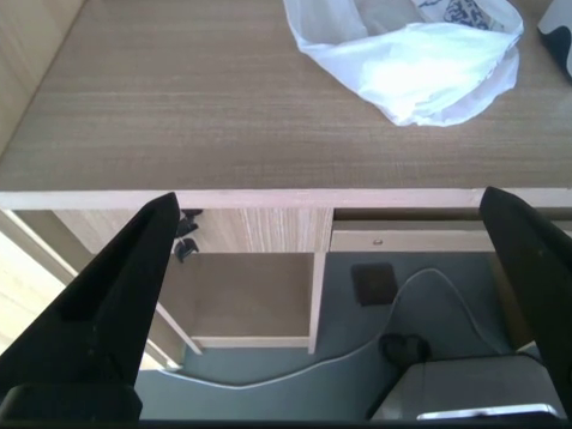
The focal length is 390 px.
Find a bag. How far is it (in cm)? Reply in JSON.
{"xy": [417, 52], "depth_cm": 34.9}
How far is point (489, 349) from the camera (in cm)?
97.3
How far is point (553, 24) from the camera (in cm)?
46.2
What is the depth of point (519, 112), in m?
0.419
